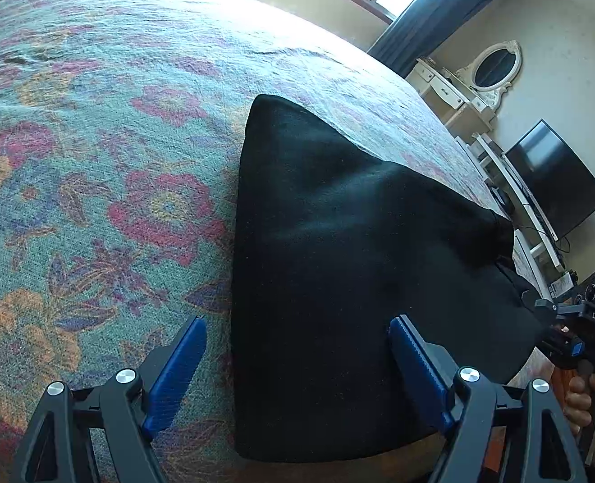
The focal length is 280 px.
the depth at point (400, 431)? Answer in centimeters. Round it. Use a full sentence. Seen from the camera, point (400, 431) lies at a depth of 10 centimetres.
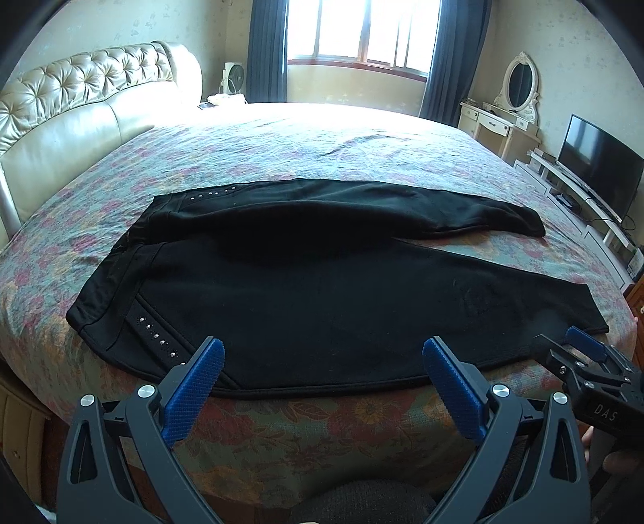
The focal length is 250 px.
the depth at point (506, 154)? Answer in centimeters. Round it. Use a full sentence. Seen from the camera, point (506, 154) lies at a depth of 164 centimetres.
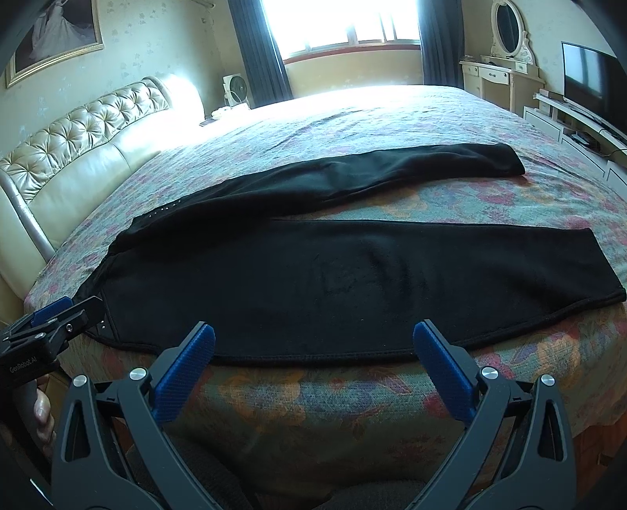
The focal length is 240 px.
the depth at point (121, 289)? Answer in centimeters. Round it. Use a full sentence. Seen from the camera, point (121, 289) lies at a depth of 29 centimetres.
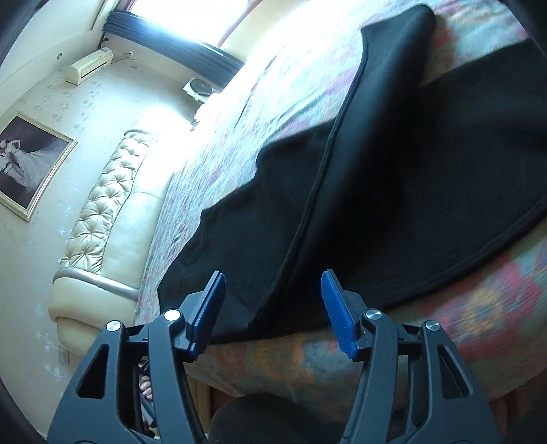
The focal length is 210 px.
the depth at point (217, 368)? Answer in centimeters. Round it. Use a full sentence. Seen from the camera, point (217, 368) lies at a depth of 23 centimetres.
